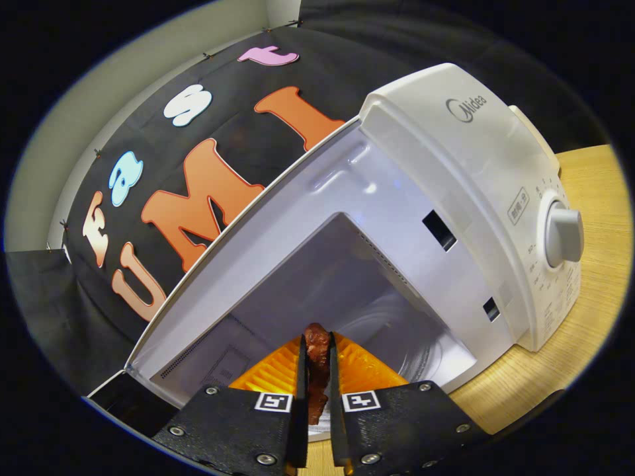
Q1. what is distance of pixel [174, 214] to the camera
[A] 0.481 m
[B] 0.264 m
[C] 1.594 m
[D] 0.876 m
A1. A

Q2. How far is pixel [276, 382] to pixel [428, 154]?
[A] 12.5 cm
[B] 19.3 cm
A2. A

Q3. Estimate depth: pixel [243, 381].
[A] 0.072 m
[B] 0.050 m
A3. A

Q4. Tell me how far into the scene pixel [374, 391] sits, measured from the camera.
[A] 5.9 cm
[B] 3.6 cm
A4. A

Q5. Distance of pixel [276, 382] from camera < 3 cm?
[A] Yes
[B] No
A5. B

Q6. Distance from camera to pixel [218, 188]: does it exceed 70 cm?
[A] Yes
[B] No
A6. B

